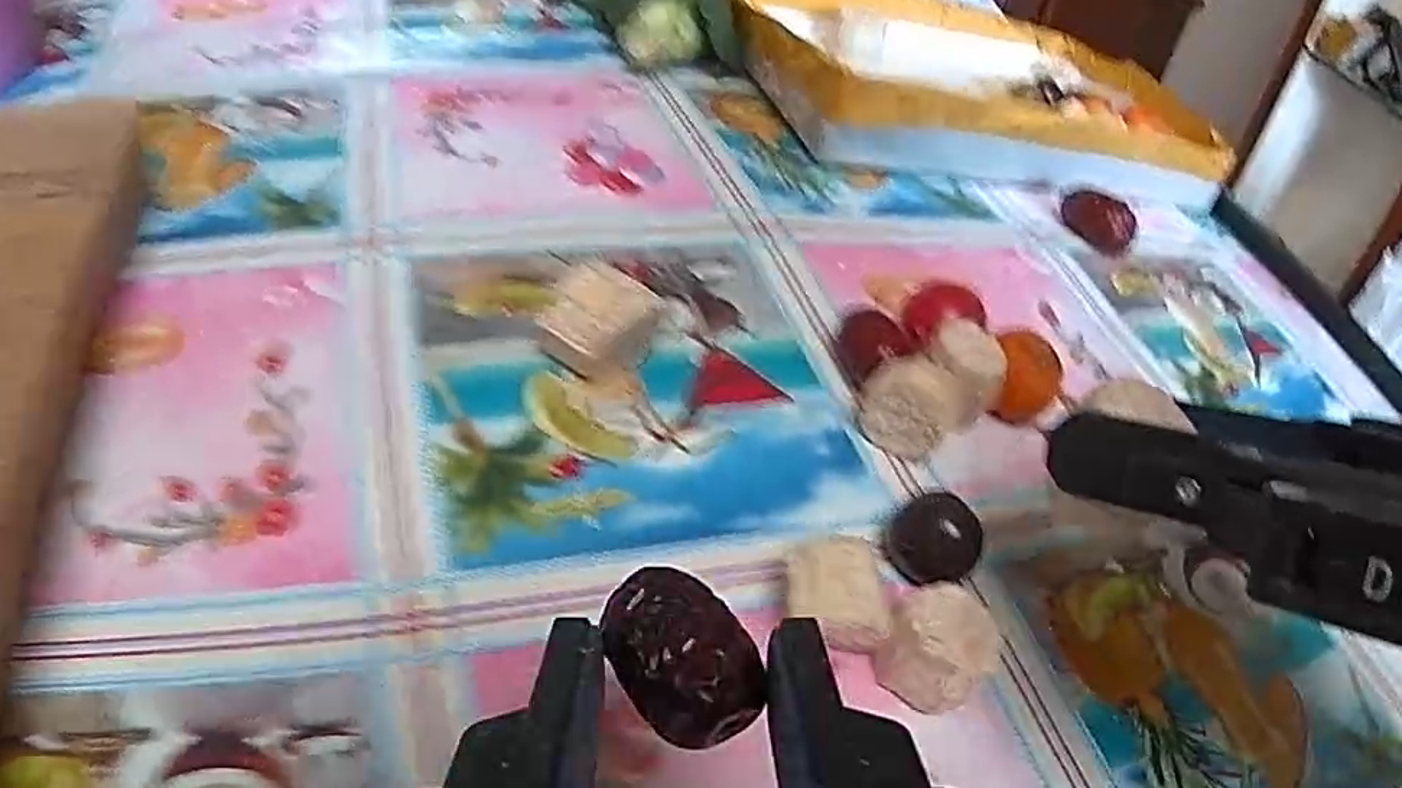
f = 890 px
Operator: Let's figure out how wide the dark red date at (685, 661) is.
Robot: 2.0 centimetres
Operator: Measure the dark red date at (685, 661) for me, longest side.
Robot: 3.0 centimetres
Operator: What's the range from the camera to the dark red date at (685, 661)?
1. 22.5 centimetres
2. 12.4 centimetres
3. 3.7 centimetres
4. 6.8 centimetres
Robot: 2.
